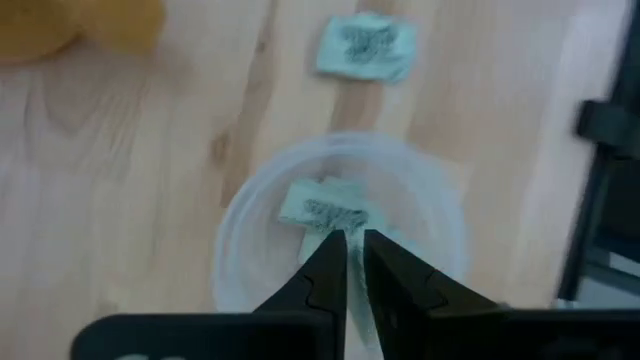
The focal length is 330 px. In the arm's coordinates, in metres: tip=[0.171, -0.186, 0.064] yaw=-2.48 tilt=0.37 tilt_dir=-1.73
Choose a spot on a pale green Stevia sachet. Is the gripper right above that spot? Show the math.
Pale green Stevia sachet: pixel (322, 209)
Spot straight below the gripper: (307, 207)
Gap right in the picture ≈ 0.007 m
Gap up in the picture ≈ -0.002 m
Picture right, in the arm's axes = (cos(yaw), sin(yaw)) = (cos(-2.48), sin(-2.48)) = (-0.789, -0.614)
Picture up, in the arm's axes = (-sin(yaw), cos(yaw)) = (0.614, -0.789)
Move = gap right × picture right + gap up × picture up = 0.007 × (-0.789, -0.614) + (-0.002) × (0.614, -0.789) = (-0.007, -0.003) m
Goal = tip + move = (0.171, -0.186) + (-0.007, -0.003) = (0.164, -0.189) m
Distance to move = √((-0.007)² + (-0.003)²) = 0.008 m
Lined up (within 0.02 m)? 0.008 < 0.02, so yes
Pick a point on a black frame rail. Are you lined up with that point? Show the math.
Black frame rail: pixel (589, 212)
Spot straight below the gripper: (307, 207)
Gap right in the picture ≈ 0.215 m
Gap up in the picture ≈ -0.015 m
Picture right, in the arm's axes = (cos(yaw), sin(yaw)) = (cos(-2.48), sin(-2.48)) = (-0.789, -0.614)
Picture up, in the arm's axes = (-sin(yaw), cos(yaw)) = (0.614, -0.789)
Move = gap right × picture right + gap up × picture up = 0.215 × (-0.789, -0.614) + (-0.015) × (0.614, -0.789) = (-0.179, -0.120) m
Goal = tip + move = (0.171, -0.186) + (-0.179, -0.120) = (-0.008, -0.306) m
Distance to move = √((-0.179)² + (-0.120)²) = 0.216 m
Lined up (within 0.02 m)? 0.216 ≥ 0.02, so no
